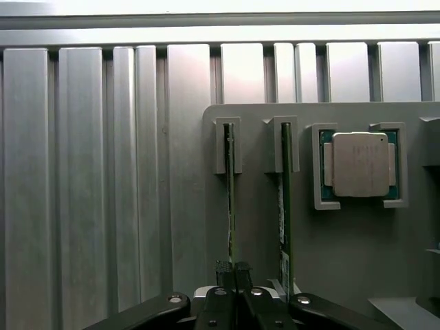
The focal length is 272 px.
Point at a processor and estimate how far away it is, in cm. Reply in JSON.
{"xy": [359, 164], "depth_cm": 17.7}
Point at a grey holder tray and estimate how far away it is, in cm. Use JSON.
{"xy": [344, 269], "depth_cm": 18.9}
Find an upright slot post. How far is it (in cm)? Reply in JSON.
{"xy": [227, 145], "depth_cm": 16.7}
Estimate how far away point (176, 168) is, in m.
0.19
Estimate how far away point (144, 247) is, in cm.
19.4
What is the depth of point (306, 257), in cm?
18.8
